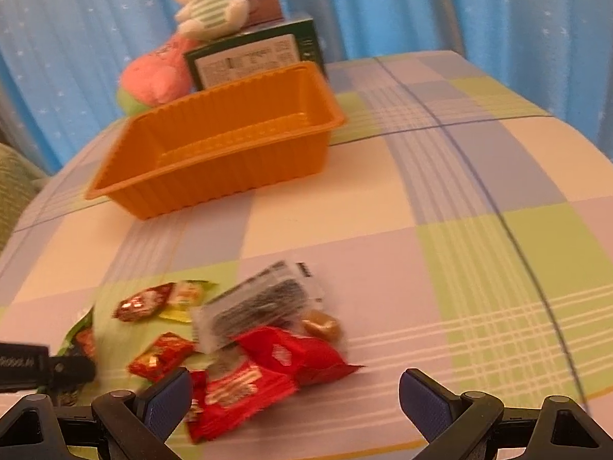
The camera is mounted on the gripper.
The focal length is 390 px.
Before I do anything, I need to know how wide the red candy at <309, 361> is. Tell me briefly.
Somewhere near 2.3 centimeters.
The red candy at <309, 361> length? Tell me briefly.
Somewhere around 5.8 centimeters.
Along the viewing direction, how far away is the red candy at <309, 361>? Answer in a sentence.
The red candy at <309, 361> sits about 19.6 centimeters away.
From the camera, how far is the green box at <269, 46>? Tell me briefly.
Roughly 49.3 centimeters from the viewpoint.
